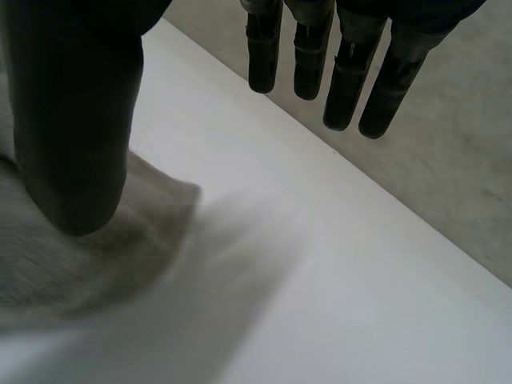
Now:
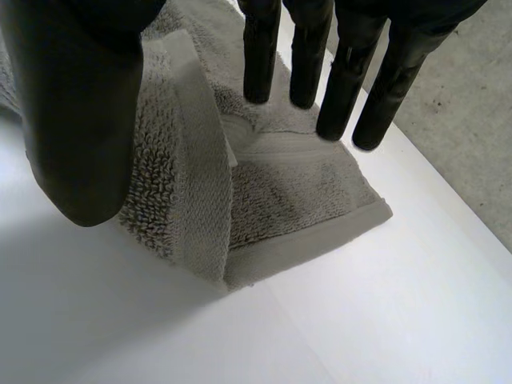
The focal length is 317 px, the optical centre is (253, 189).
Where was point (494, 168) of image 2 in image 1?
[446, 189]
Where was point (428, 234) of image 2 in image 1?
[396, 276]
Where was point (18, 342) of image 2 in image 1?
out of view
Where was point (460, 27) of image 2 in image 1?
hidden
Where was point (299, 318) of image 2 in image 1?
out of view
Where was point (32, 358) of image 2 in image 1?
out of view
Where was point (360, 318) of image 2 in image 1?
out of view
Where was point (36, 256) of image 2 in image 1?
out of view
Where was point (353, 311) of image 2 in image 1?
out of view
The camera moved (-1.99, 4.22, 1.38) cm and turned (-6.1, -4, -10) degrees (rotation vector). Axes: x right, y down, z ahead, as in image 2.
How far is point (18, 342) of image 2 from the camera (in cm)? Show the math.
Match in image 1: out of view, so can't triangulate
Depth ~ 9.9 cm
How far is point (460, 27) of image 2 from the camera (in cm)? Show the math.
Match in image 1: hidden, so can't triangulate
Depth ~ 52.1 cm
